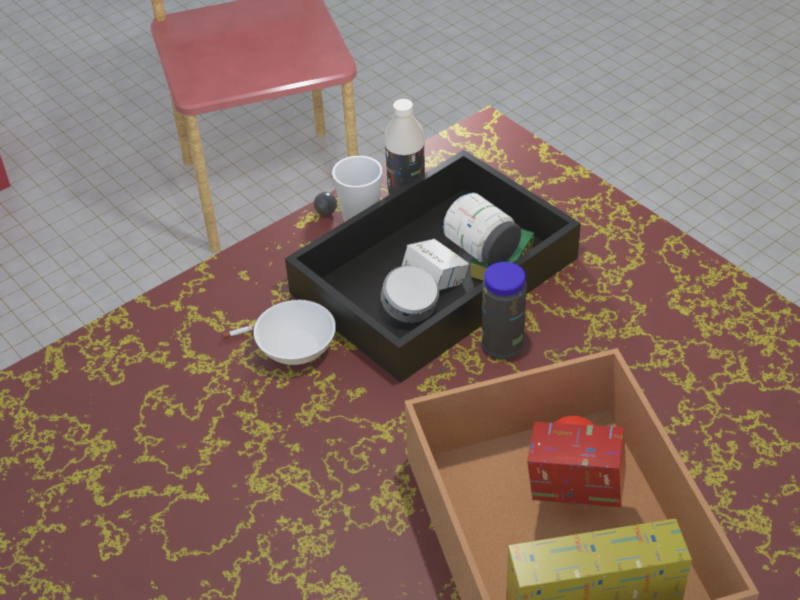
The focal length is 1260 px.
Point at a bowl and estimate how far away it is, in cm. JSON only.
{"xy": [294, 331], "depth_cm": 191.1}
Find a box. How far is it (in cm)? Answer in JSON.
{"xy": [437, 262], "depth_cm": 193.2}
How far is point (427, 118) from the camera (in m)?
3.605
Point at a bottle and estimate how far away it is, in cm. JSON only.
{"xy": [403, 147], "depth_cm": 202.5}
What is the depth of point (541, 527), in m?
1.645
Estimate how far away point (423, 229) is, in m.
2.068
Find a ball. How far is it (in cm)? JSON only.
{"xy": [325, 203], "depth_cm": 207.7}
